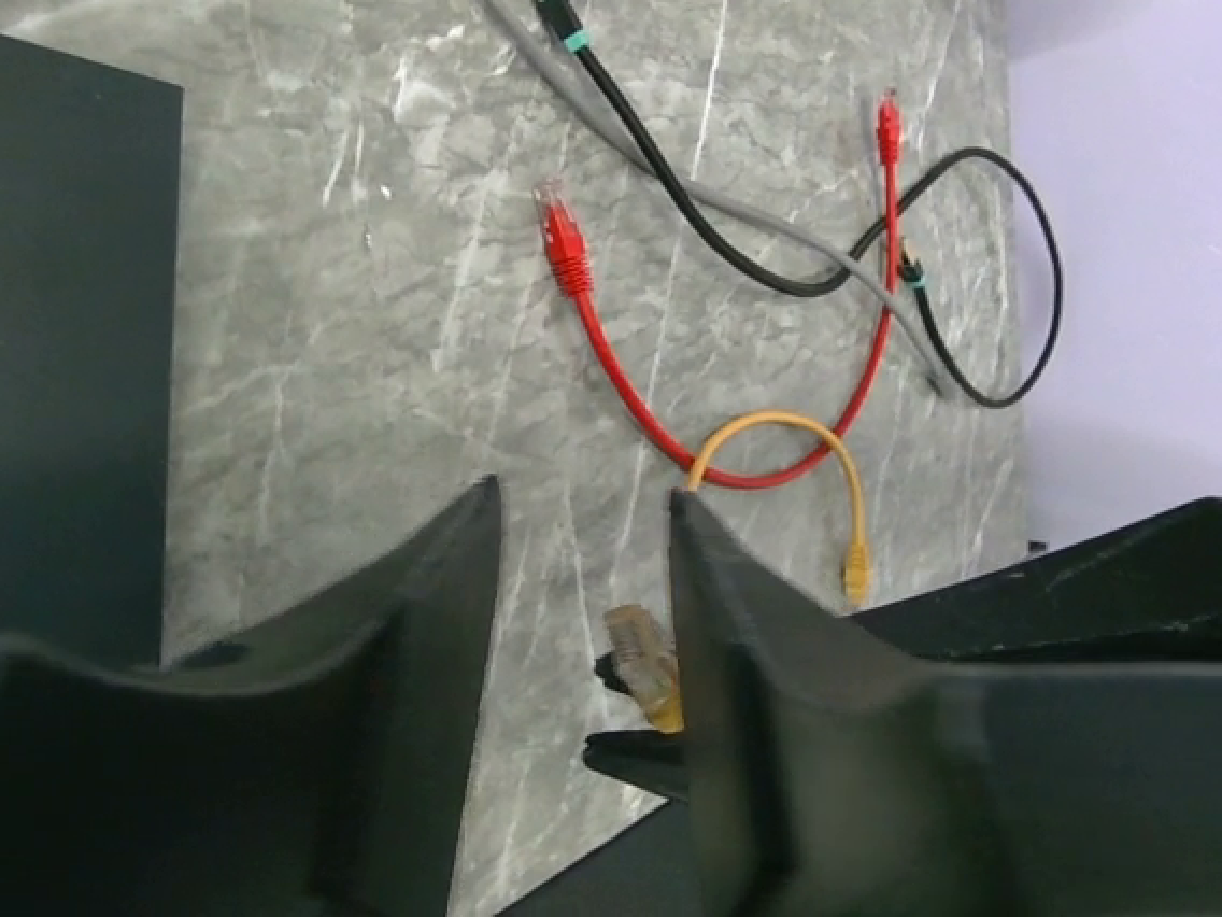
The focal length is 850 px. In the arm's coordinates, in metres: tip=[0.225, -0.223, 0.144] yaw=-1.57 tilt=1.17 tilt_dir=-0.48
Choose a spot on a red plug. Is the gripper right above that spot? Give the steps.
Red plug: at (564, 244)
Spot straight below the gripper: (253, 487)
Offset right in the picture ≈ 0.106 m
Offset up in the picture ≈ 0.089 m
Picture right, in the arm's axes = (cos(yaw), sin(yaw)) = (cos(-1.57), sin(-1.57)) = (0.001, -1.000)
Picture up, in the arm's axes = (-sin(yaw), cos(yaw)) = (1.000, 0.001)
Move = offset right × picture right + offset up × picture up = 0.106 × (0.001, -1.000) + 0.089 × (1.000, 0.001) = (0.089, -0.106) m
Target = tip + move = (0.225, -0.223) + (0.089, -0.106) = (0.314, -0.329) m
Length of the move = √(0.089² + (-0.106)²) = 0.138 m
Lined up (within 0.02 m)? 0.138 ≥ 0.02, so no
